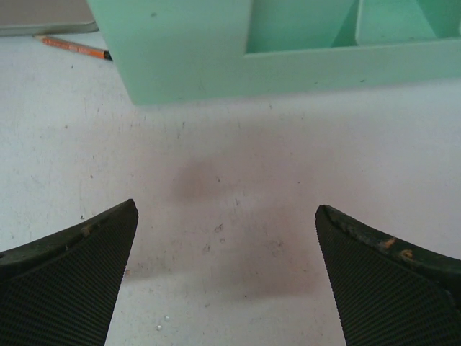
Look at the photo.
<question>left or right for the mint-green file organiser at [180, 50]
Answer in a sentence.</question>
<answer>To center on the mint-green file organiser, the arm must translate left.</answer>
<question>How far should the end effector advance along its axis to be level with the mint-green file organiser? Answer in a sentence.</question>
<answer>Along the gripper's pointing direction, the mint-green file organiser lies ahead of the fingertips by 0.086 m.</answer>
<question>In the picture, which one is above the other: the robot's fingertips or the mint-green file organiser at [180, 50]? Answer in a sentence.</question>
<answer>The mint-green file organiser at [180, 50] appears above the robot's fingertips in the picture.</answer>
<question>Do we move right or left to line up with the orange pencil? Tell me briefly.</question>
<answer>Measured against the claw, the orange pencil lies left.</answer>
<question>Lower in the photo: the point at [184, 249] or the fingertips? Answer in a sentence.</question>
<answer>The point at [184, 249] is lower in the photo.</answer>
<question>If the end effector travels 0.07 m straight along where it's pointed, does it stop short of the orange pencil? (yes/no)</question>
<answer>yes</answer>
